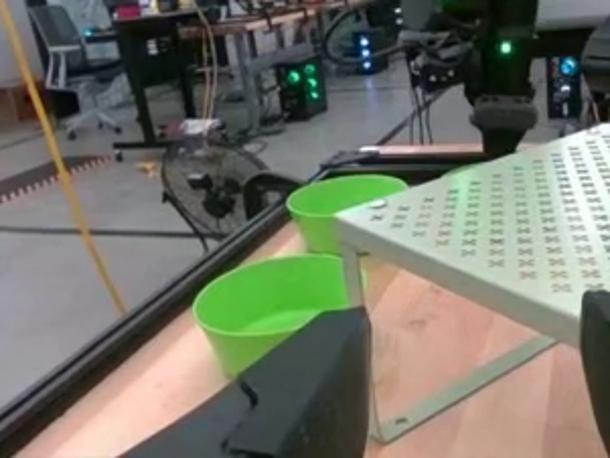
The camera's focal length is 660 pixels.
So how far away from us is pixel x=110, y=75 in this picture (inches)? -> approx. 196.3 inches
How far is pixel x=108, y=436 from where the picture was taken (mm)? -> approx. 410 millimetres
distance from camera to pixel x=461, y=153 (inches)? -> approx. 31.7 inches
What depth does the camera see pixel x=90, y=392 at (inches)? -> approx. 18.1 inches
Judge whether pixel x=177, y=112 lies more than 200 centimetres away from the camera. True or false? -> true
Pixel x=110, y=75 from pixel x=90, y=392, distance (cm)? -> approx. 485.3 centimetres
